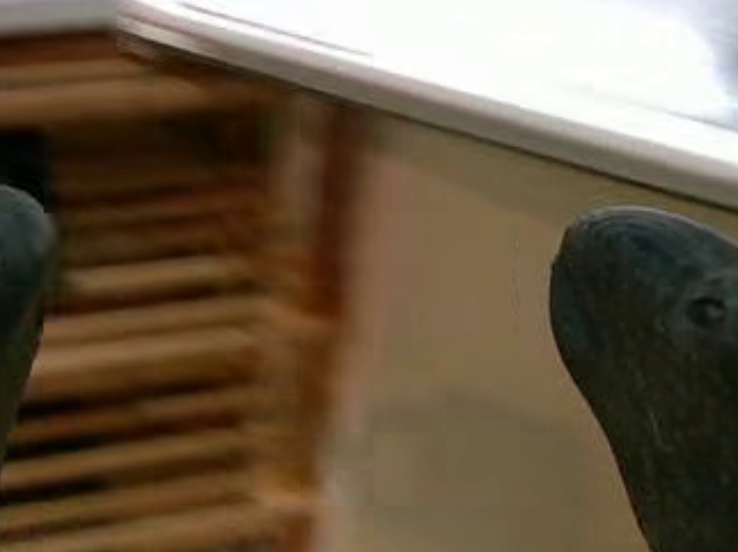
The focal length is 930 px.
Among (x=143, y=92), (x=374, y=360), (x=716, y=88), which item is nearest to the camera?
(x=716, y=88)

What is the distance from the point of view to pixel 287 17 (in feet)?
1.35

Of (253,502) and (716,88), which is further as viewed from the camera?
(253,502)

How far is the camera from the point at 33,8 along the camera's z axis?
1.611ft

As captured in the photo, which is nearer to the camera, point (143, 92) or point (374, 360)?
point (143, 92)

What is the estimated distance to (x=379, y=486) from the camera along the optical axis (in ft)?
2.43

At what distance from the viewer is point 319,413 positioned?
71.7 centimetres

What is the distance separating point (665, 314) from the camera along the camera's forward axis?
0.274 ft

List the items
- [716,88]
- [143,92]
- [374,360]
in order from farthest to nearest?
[374,360] → [143,92] → [716,88]

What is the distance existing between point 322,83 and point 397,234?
19.0cm

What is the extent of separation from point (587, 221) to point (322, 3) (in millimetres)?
340

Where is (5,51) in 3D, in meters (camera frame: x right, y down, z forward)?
(-0.208, -0.128, 0.498)

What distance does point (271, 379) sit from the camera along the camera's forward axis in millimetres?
703

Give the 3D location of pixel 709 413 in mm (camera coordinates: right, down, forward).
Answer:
(26, 10, 79)

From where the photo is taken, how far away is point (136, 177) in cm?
68.0

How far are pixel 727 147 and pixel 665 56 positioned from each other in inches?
1.89

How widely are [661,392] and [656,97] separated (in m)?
0.29

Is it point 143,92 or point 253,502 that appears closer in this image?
point 143,92

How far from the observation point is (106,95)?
0.50 meters

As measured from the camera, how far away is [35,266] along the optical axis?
8.9 cm

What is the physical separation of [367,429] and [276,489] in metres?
0.13

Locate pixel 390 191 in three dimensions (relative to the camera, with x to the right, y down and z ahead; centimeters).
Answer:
(1.2, -5.2, 56.5)

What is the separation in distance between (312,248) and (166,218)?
12.7cm
